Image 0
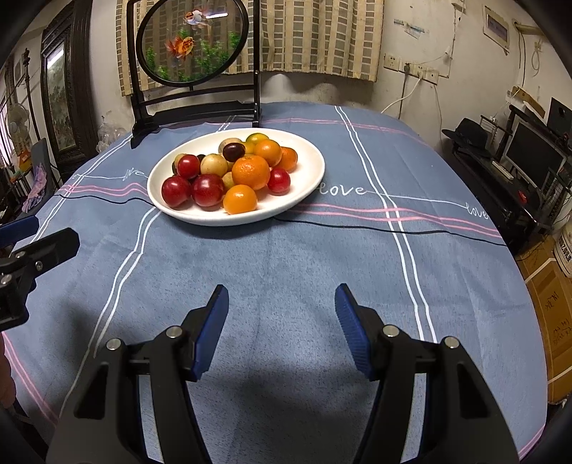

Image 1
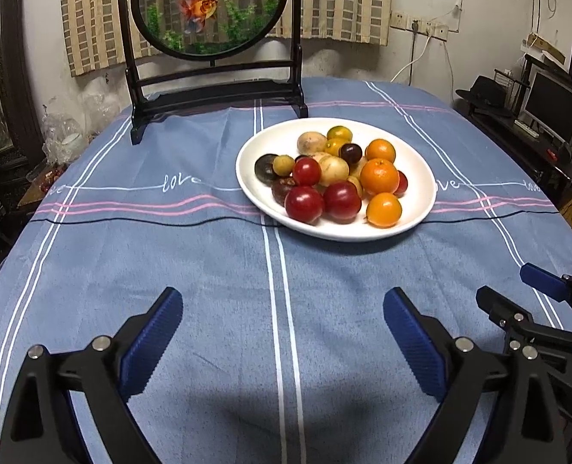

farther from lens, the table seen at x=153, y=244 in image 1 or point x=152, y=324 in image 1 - the table seen at x=153, y=244 in image 1
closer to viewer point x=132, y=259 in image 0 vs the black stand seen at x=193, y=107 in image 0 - point x=132, y=259 in image 0
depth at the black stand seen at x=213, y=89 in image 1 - 474 mm
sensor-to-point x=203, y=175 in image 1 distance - 346 mm
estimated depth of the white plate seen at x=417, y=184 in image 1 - 315 mm
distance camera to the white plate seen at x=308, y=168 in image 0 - 310 mm
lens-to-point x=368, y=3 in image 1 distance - 718 mm
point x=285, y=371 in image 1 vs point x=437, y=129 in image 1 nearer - point x=285, y=371 in image 1
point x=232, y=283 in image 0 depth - 197 mm
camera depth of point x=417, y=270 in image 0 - 201 mm
